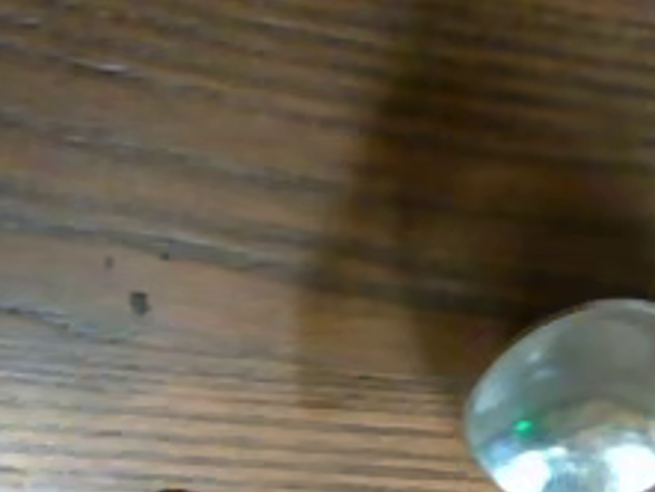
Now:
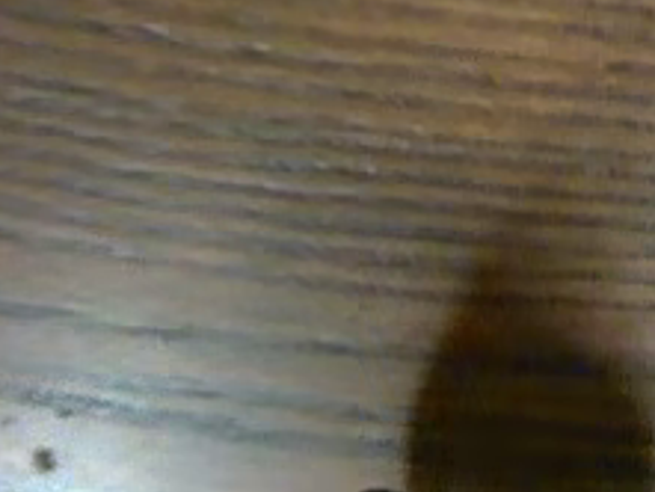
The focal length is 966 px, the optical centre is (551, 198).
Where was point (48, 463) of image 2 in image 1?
[145, 307]
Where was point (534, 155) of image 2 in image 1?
[622, 29]
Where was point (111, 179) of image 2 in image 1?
[236, 30]
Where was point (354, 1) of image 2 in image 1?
out of view
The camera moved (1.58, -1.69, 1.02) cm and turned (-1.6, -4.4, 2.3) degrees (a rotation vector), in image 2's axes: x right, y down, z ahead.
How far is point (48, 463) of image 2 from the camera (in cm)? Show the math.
Match in image 1: (145, 307)
Lens distortion: small
Corrected for the turn = (145, 307) rotated by (1.6, 4.4, -2.3) degrees = (235, 291)
Disparity in x = 235 - 48 = 187 px
Pixels from centre = 235 - 551 = -316 px
Depth = (focal length · move right - pixels from centre · move ahead) / disparity = (966 · 1.58 - (-316) · 1.02) / 187 = (1526.28 - (-322.32)) / 187 = 1848.6 / 187 = 9.9 cm
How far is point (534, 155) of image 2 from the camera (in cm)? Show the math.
Match in image 1: (622, 29)
Lens distortion: small
Corrected for the turn = (622, 29) rotated by (1.6, 4.4, -2.3) degrees = (690, -5)
Disparity in y = -5 - 155 = -160 px
Pixels from centre = -5 - 198 = -203 px
Depth = (focal length · move down - pixels from centre · move ahead) / disparity = (966 · (-1.69) - (-203) · 1.02) / (-160) = (-1632.54 - (-207.06)) / (-160) = -1425.48 / (-160) = 8.9 cm
